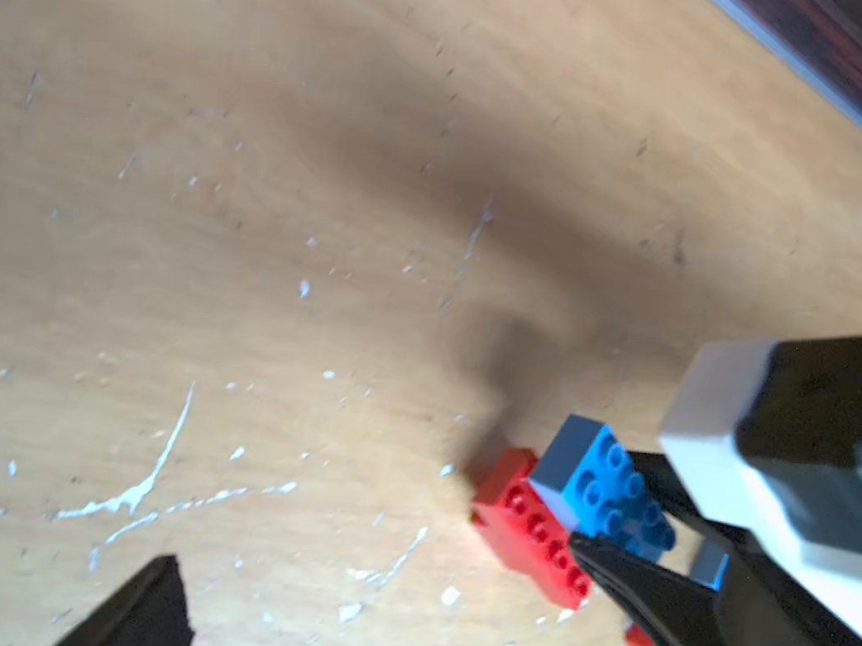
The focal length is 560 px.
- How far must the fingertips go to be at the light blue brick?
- 5.1 inches
